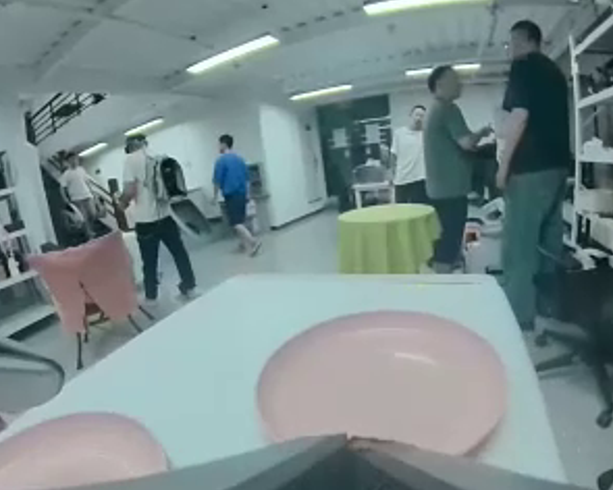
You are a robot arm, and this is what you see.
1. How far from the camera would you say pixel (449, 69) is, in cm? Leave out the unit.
181.1
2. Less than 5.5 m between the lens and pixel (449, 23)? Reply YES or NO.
YES.
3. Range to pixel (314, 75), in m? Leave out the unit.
5.557
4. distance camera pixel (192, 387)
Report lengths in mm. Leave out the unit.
369
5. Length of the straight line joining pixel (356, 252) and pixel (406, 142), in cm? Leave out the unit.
206.9
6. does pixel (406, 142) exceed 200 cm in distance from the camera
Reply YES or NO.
YES.
